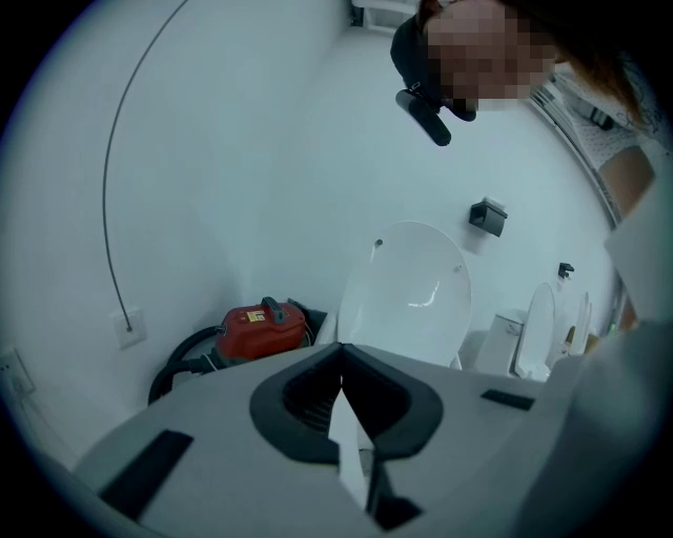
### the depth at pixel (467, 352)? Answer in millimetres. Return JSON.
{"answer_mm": 734}

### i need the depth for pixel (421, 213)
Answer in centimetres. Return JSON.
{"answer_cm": 69.3}

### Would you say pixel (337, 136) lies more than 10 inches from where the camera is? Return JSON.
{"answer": true}

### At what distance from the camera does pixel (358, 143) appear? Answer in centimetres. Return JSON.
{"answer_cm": 67.8}

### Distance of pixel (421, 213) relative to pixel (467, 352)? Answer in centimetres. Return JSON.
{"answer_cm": 86.3}

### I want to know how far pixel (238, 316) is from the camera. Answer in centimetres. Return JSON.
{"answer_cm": 43.3}

